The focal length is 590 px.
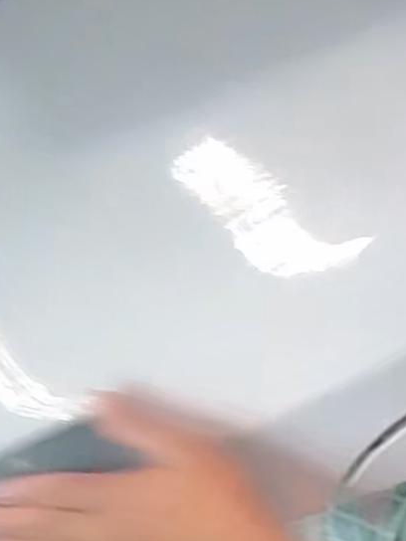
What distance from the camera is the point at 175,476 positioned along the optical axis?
1.168ft

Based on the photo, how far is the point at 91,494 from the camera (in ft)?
1.206

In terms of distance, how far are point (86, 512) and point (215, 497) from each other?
81 millimetres

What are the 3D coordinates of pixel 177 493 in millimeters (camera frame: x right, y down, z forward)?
(-15, 129, 352)

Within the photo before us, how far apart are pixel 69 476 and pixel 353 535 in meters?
0.292

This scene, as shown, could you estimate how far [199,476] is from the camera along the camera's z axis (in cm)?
35.6

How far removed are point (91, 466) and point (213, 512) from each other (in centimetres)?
8.5

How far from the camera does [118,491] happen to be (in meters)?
0.363

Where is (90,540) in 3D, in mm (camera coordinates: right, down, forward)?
(-68, 161, 366)

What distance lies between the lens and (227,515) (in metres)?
0.344

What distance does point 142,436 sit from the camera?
0.370 meters

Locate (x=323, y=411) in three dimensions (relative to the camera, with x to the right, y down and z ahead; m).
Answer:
(0.081, 0.094, 0.405)

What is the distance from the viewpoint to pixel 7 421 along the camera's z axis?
2.859ft

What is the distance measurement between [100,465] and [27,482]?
46 millimetres

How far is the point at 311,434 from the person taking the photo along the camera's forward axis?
0.402 metres

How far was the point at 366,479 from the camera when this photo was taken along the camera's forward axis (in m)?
0.405

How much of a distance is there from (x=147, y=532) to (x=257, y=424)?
0.316 feet
